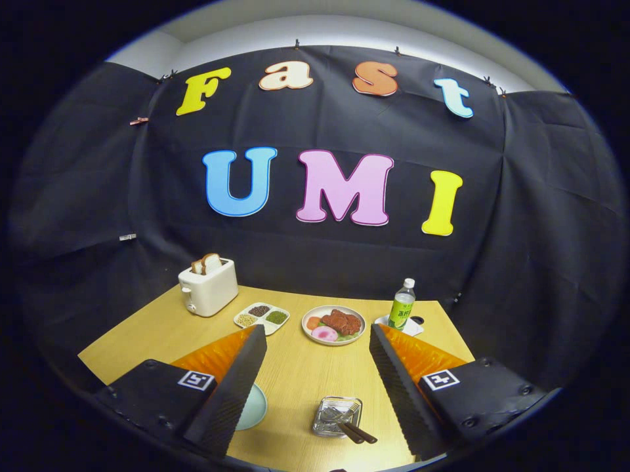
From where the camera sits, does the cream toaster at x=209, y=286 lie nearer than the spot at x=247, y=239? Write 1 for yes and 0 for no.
1
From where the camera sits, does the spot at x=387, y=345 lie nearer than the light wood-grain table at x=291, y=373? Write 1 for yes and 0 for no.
1
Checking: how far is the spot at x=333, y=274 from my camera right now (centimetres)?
83.6 cm.
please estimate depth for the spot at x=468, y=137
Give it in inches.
24.0 in.
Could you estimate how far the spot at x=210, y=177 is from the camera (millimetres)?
783 mm.
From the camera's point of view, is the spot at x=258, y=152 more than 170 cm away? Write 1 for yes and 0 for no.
0
